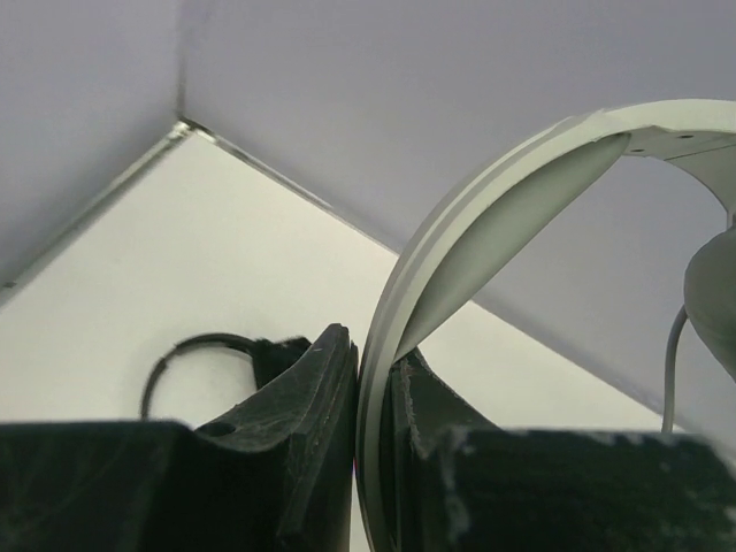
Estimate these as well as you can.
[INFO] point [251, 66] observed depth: 526 millimeters
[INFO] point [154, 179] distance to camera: 569 millimeters
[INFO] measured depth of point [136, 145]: 571 millimeters
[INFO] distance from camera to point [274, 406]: 86 millimeters
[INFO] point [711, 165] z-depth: 132 millimeters
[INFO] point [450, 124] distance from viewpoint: 471 millimeters
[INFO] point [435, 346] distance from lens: 581 millimeters
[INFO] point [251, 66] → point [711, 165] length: 488 millimeters
